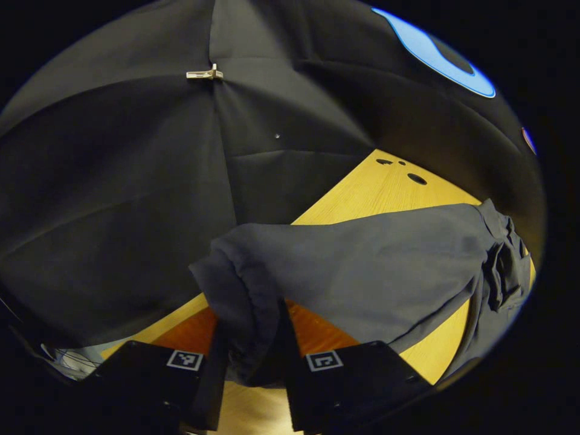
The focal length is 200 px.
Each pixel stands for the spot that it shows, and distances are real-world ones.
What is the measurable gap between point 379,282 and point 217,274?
15.4cm

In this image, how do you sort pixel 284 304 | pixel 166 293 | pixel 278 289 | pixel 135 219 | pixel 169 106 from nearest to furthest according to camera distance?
pixel 284 304 < pixel 278 289 < pixel 169 106 < pixel 135 219 < pixel 166 293

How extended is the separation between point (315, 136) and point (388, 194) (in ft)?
1.08

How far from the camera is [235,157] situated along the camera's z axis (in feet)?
1.66

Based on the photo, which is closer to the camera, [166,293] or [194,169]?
[194,169]

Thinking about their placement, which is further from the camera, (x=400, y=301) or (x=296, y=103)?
(x=296, y=103)

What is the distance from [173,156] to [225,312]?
445 millimetres

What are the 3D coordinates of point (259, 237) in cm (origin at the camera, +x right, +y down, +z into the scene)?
(-3.0, 2.3, 18.8)

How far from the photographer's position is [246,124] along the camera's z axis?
0.48m

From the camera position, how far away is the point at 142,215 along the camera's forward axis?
1.299ft

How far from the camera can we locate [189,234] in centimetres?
51.3

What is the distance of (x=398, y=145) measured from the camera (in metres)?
0.48

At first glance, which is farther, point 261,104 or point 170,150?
point 261,104

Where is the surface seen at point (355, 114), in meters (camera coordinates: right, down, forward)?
(0.212, -0.346, 0.483)

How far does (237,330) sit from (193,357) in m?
0.06

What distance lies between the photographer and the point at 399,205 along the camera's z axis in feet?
0.99

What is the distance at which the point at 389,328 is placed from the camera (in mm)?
128

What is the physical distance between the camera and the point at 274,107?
47.2 centimetres

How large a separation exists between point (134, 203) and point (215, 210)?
0.23 m

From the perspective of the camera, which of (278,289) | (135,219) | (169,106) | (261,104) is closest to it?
(278,289)

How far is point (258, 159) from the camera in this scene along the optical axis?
0.54 metres

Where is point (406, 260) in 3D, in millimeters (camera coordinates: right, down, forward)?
(138, 54, 192)

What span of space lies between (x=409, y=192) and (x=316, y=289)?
32.1cm
